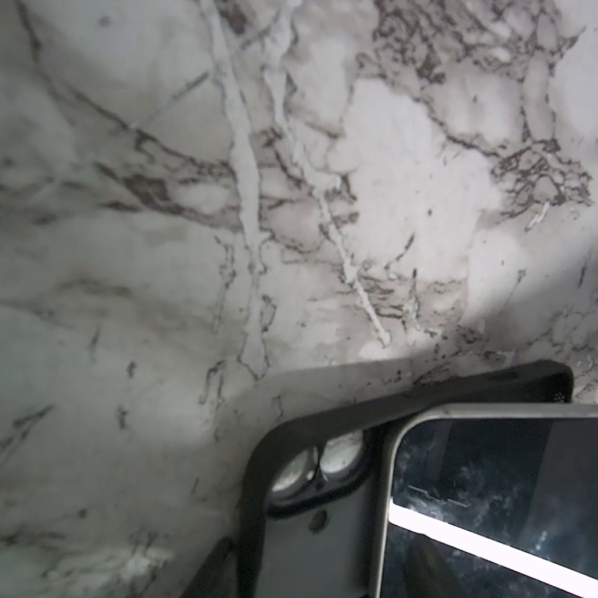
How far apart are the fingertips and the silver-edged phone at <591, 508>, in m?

~0.094m

